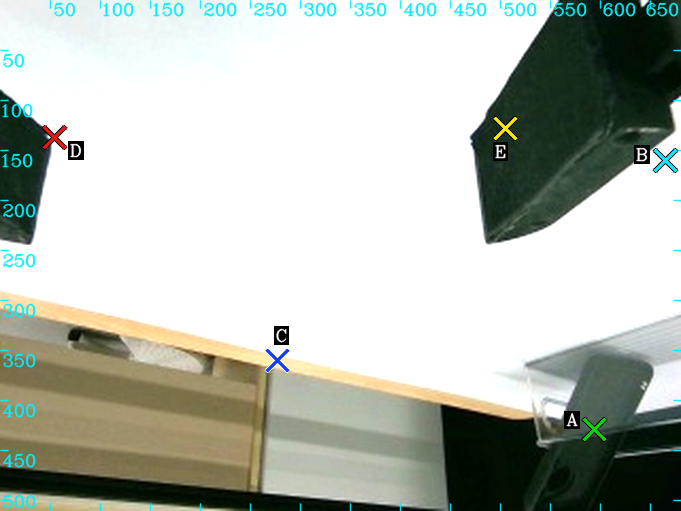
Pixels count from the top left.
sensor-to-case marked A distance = 15 inches
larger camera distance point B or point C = Point C
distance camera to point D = 8 inches
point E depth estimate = 3 inches
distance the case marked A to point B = 10 inches
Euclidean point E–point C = 18 inches
